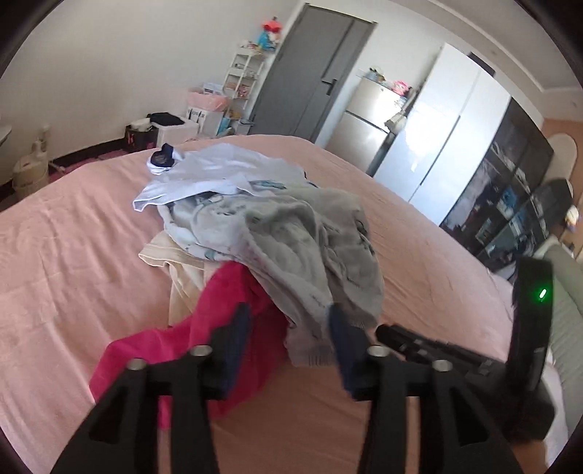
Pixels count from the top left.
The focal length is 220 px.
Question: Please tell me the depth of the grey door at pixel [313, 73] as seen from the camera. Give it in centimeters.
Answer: 197

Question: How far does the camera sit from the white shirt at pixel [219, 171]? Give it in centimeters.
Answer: 34

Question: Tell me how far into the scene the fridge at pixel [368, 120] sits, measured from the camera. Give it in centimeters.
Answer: 168

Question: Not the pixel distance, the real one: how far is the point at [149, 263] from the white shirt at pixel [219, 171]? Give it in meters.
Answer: 0.20

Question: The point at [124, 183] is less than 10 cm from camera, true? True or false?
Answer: false

